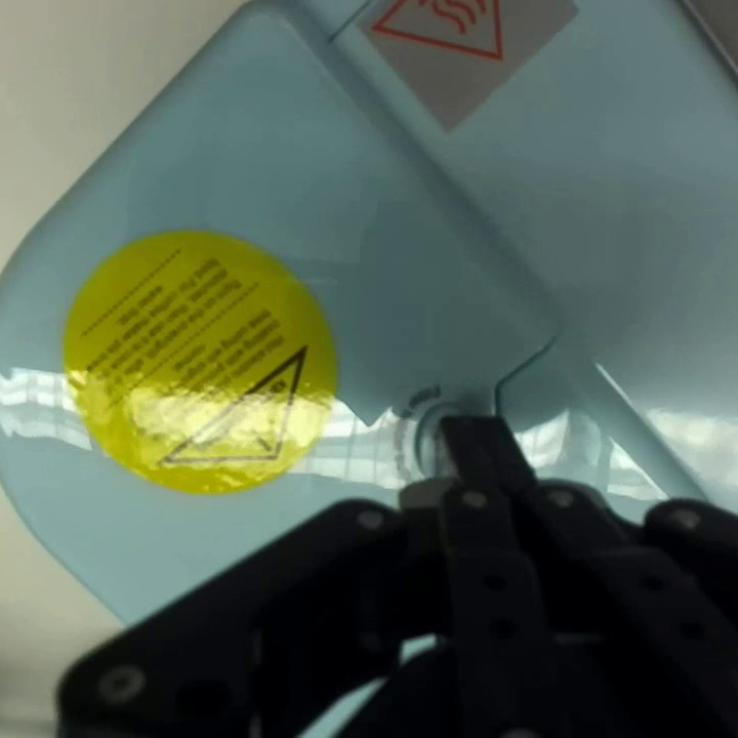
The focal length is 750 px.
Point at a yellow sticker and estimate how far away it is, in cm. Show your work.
Pixel: (197, 339)
Edges: (158, 235), (242, 489)
Apparent size = √((242 - 158)² + (489 - 235)²) = 268 px
Actual size ≈ 6.4 cm
Distance from the camera = focal length · actual size / apparent size = 750 · 6.4 / 268 = 17.9 cm
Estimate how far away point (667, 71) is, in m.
0.16
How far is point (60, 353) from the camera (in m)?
0.18
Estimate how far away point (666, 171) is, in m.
0.16
